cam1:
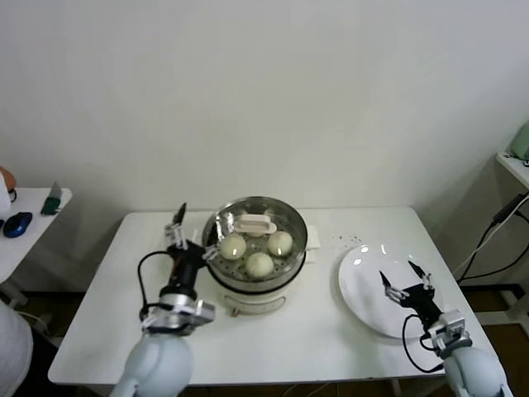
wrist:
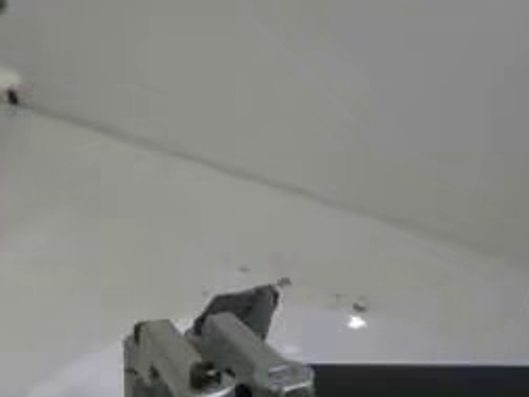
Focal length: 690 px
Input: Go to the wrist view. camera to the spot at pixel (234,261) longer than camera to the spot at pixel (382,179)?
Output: Nope
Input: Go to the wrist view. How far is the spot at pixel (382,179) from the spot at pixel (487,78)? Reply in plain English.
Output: The distance is about 0.129 m.
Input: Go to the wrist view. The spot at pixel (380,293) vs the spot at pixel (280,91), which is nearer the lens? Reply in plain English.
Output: I'd say the spot at pixel (380,293).
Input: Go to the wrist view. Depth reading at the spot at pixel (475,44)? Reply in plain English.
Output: The camera is 0.534 m from the spot at pixel (475,44).
